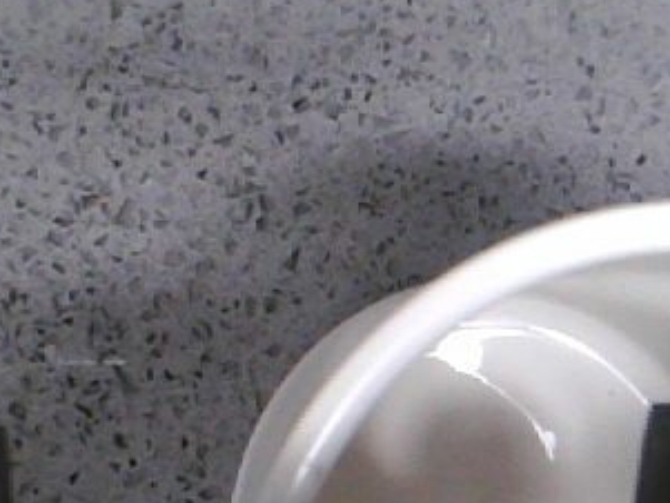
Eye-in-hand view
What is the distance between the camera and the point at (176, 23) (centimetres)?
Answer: 18.6 cm
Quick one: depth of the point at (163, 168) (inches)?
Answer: 7.2 in
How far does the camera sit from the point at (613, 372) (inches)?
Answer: 7.4 in
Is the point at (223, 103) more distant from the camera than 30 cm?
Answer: nope
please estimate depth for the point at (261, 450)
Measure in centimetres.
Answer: 18.0 cm
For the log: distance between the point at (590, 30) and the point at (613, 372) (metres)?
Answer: 0.061 m
